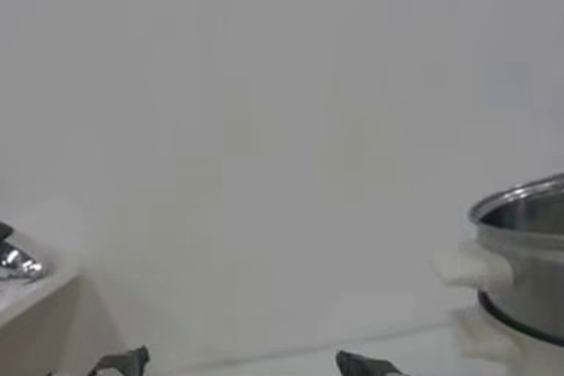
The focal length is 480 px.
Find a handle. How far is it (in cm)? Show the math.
Pixel: (473, 266)
Edges: (435, 260), (512, 270)
Apparent size = sqrt((512 - 435)^2 + (270 - 260)^2) = 78 px
Real size: about 5.6 cm
Depth = focal length * real size / apparent size = 480 * 5.6 / 78 = 34.5 cm
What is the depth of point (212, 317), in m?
0.751
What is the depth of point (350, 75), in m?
0.659
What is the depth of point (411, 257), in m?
0.695
